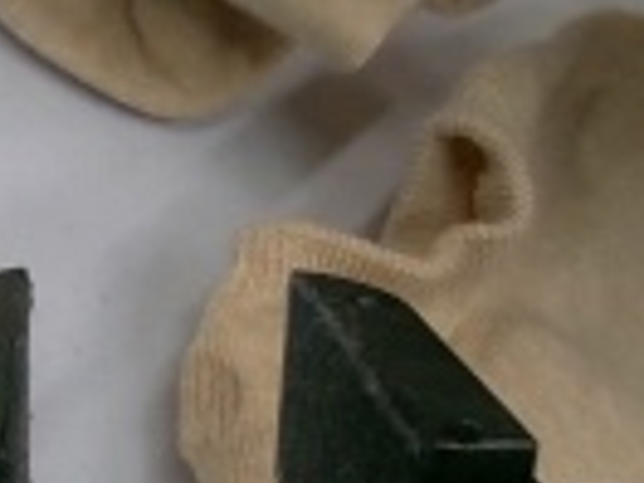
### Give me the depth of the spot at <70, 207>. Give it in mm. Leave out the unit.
154

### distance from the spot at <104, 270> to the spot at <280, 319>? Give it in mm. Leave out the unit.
28

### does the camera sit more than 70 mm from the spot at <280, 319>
Yes

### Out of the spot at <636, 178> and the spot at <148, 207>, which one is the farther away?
spot at <636, 178>

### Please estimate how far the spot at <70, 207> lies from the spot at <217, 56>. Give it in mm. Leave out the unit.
36

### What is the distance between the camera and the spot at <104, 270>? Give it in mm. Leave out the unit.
152

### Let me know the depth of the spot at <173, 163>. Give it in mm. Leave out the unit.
169

